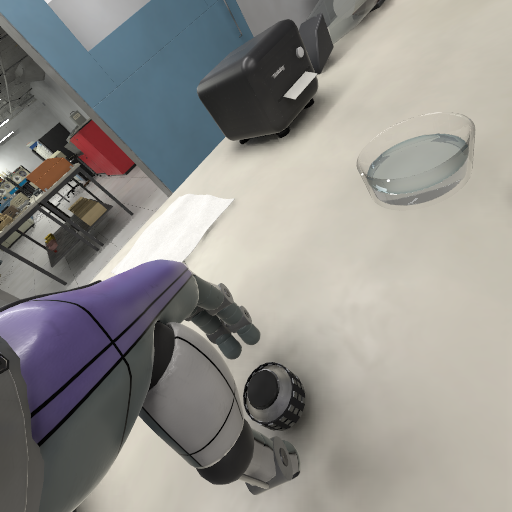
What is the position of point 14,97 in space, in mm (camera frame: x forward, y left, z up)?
(11030, 9749, 6399)

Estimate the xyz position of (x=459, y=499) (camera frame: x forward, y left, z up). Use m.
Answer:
(0.120, -0.090, -0.107)

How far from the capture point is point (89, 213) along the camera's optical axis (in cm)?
351.5

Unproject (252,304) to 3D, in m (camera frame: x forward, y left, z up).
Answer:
(0.262, 0.003, -0.046)

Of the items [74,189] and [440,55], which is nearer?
[440,55]

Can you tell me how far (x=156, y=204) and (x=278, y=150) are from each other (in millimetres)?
3354

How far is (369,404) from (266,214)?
0.782 feet

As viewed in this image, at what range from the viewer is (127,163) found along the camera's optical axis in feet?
19.09

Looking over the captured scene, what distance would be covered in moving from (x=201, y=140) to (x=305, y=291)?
2.01m

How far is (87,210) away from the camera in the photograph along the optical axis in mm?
3582

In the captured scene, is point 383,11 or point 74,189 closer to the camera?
point 383,11

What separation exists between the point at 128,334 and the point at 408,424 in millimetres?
153

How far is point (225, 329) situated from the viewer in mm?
195

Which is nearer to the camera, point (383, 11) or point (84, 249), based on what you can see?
point (383, 11)

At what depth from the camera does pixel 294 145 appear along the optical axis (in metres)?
0.42

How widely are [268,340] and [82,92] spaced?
76.87 inches

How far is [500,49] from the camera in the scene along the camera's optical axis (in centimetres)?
29.8

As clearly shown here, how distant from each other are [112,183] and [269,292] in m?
6.99

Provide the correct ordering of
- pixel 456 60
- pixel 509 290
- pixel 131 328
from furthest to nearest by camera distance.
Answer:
pixel 456 60 > pixel 509 290 > pixel 131 328

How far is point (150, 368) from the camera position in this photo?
73mm

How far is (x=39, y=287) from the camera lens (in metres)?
4.06

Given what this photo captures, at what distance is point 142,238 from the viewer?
51.6 cm

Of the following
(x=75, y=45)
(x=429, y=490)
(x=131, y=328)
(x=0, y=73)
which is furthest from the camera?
(x=0, y=73)
